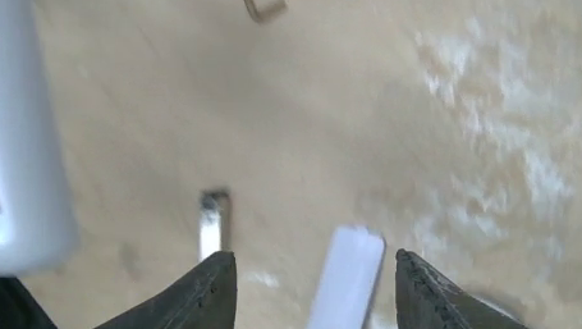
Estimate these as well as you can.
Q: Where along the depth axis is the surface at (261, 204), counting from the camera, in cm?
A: ~30.4cm
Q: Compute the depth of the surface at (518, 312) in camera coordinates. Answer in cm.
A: ~23.6cm
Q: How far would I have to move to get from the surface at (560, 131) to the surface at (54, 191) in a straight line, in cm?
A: ~20.2cm
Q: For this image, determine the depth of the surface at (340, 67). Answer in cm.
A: ~29.2cm
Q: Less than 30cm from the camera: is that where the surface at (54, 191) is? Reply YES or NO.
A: YES
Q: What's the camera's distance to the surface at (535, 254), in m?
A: ~0.236m
